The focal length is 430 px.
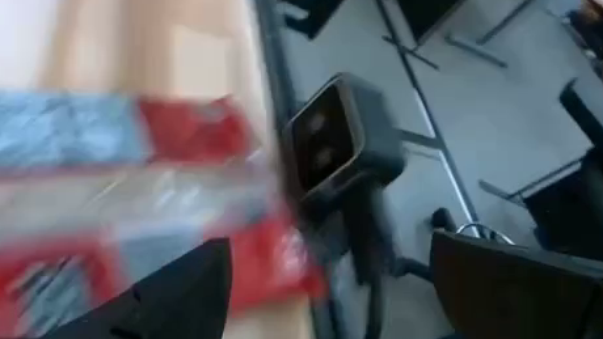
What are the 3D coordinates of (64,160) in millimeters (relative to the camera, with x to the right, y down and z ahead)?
(-71, -3, 125)

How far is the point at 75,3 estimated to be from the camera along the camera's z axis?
0.169 metres

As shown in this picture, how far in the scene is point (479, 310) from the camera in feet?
0.272

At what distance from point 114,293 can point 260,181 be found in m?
0.066

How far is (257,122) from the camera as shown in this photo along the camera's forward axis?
0.182m

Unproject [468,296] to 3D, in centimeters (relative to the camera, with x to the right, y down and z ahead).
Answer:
(3.4, 2.6, 8.7)

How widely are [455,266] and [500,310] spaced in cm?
1.7

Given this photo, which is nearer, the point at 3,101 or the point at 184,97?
the point at 3,101

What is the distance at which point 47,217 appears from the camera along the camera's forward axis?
114 millimetres

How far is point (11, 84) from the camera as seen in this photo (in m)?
0.136

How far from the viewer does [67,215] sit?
11.7cm

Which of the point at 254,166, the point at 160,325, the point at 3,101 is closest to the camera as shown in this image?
the point at 160,325

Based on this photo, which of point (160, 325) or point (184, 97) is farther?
point (184, 97)

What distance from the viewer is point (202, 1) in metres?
0.213

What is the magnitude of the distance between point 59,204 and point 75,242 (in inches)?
0.50

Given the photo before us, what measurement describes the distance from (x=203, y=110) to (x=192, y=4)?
0.237 ft

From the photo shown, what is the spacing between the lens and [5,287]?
10.1 centimetres

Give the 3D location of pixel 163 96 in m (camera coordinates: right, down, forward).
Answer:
(-0.055, -0.029, 0.168)

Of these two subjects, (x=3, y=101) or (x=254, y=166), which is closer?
(x=3, y=101)

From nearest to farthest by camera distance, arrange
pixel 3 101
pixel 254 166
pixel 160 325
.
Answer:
pixel 160 325, pixel 3 101, pixel 254 166

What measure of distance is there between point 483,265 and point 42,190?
0.114 metres

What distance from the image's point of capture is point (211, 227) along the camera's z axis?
139mm
